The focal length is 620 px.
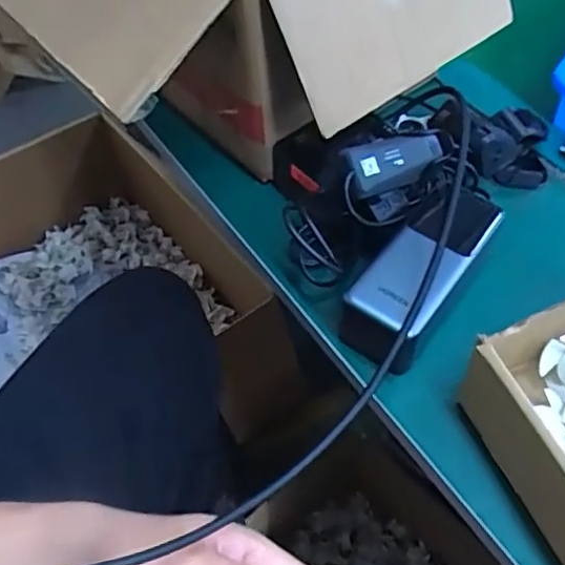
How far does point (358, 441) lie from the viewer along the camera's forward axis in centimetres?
87.0

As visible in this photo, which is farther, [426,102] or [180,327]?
[180,327]

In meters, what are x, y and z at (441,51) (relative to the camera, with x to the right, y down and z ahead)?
(0.113, -0.163, 0.432)

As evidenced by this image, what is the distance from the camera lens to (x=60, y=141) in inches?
45.49

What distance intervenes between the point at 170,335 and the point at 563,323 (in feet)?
1.183

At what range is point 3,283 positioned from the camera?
111.2 centimetres

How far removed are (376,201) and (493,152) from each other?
0.338 ft

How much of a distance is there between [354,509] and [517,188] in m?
0.715

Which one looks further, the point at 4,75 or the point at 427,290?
the point at 4,75

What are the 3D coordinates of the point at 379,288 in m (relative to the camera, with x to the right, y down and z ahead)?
(0.060, 0.004, 0.379)

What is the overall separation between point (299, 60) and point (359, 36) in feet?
0.142

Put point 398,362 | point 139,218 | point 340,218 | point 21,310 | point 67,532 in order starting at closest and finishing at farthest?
point 67,532 → point 398,362 → point 340,218 → point 21,310 → point 139,218

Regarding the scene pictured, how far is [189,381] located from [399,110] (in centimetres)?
32.4

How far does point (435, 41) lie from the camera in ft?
1.389

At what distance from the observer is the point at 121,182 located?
3.815 feet

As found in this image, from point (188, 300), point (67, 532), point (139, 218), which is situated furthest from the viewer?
point (139, 218)

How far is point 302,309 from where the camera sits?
433 millimetres

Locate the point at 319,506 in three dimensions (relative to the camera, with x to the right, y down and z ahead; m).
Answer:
(0.060, 0.361, 0.990)

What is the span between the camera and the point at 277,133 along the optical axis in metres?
0.458

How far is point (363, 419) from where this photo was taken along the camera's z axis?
0.833m

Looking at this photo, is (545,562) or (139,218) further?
(139,218)

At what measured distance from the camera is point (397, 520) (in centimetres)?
99.9

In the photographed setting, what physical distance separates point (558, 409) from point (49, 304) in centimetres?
92.8
